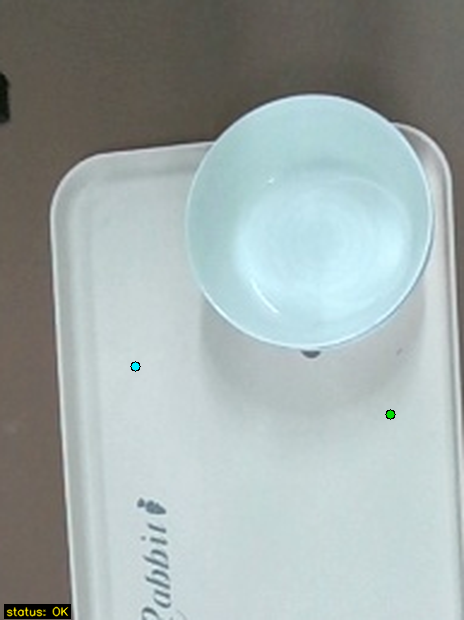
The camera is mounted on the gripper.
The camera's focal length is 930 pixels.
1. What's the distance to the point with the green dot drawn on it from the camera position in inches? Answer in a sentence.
As far as I can tell, the point with the green dot drawn on it is 19.1 inches from the camera.
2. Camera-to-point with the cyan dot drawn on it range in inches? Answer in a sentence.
In camera coordinates, the point with the cyan dot drawn on it has a depth of 20.9 inches.
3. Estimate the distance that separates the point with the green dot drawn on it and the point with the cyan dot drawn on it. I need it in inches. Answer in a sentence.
The actual distance between the point with the green dot drawn on it and the point with the cyan dot drawn on it is close to 5.7 inches.
